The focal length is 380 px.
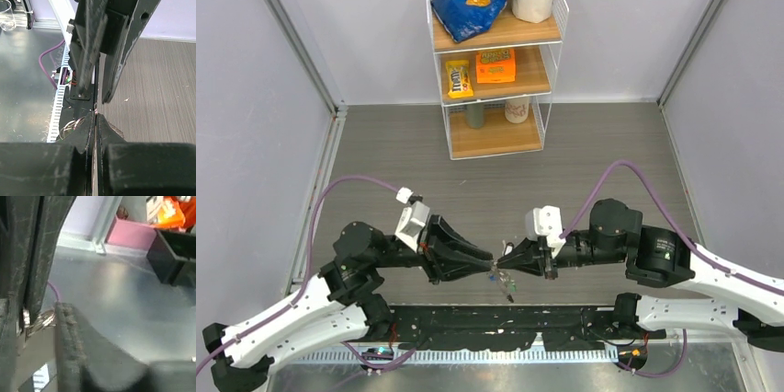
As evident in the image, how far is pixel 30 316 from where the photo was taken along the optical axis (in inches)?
6.54

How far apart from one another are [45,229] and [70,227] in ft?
2.35

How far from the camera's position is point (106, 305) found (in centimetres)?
73.3

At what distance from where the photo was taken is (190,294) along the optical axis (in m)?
0.87

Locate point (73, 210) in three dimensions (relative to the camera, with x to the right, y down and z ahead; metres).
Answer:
(-0.056, -0.187, 0.838)

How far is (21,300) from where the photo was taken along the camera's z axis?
0.17 metres

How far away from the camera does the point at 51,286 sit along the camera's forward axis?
71.8 cm

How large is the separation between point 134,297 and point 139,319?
64 millimetres

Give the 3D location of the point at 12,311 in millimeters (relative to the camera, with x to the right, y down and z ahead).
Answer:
(-28, 6, 122)

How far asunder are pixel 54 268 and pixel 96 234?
0.549 ft

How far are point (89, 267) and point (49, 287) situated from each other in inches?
5.16

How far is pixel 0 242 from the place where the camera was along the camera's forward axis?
171mm

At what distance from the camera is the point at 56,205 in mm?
161

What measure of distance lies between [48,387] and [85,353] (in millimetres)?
448

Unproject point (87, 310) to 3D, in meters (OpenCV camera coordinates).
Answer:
(-0.022, 0.030, 0.704)

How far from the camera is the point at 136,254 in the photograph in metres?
0.92

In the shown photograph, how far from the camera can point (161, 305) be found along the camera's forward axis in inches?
31.37
